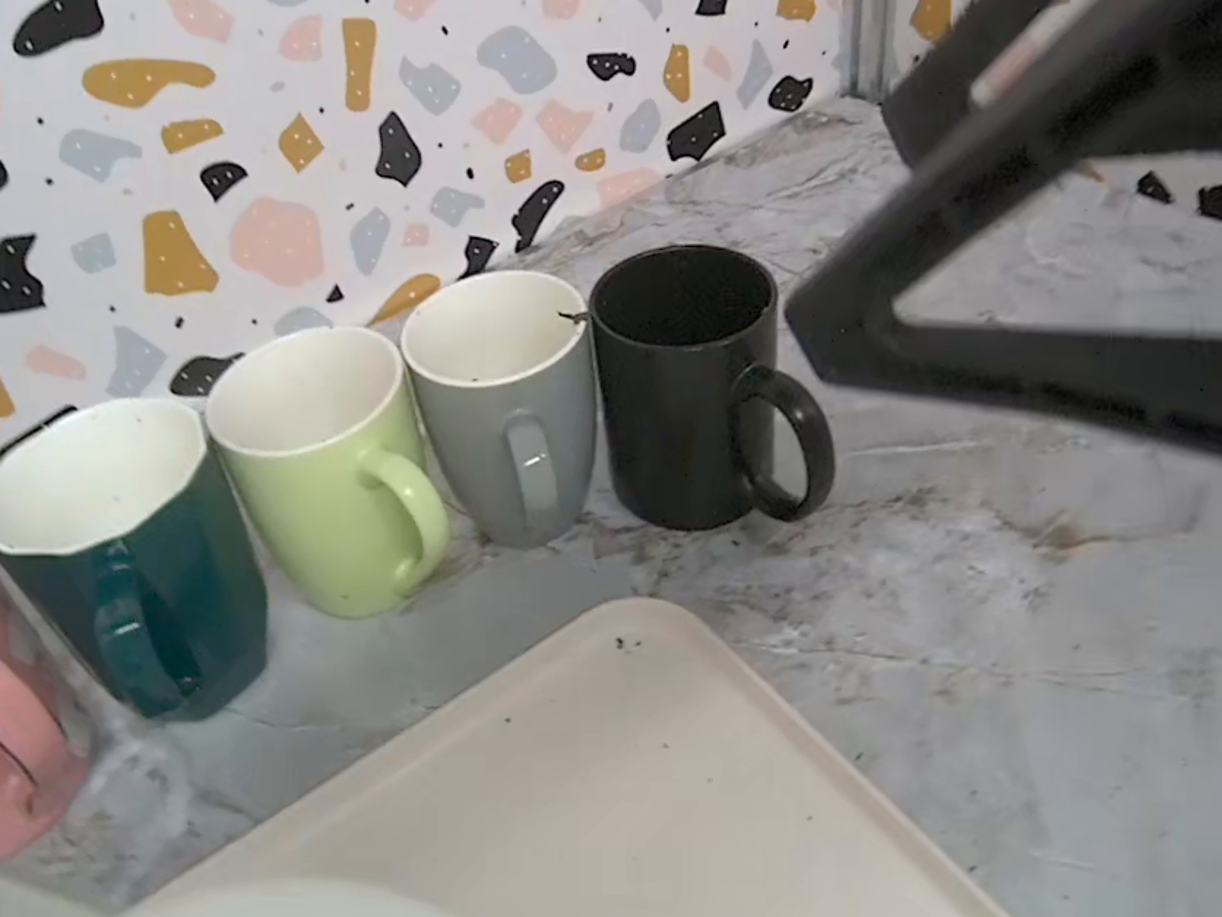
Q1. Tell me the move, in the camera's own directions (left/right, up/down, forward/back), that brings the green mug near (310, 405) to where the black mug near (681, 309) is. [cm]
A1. 17 centimeters to the right, 4 centimeters up and 3 centimeters forward

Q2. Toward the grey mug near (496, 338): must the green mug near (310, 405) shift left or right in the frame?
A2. Right

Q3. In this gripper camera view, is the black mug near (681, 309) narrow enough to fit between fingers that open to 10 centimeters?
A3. Yes

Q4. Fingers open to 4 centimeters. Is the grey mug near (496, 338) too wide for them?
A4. Yes

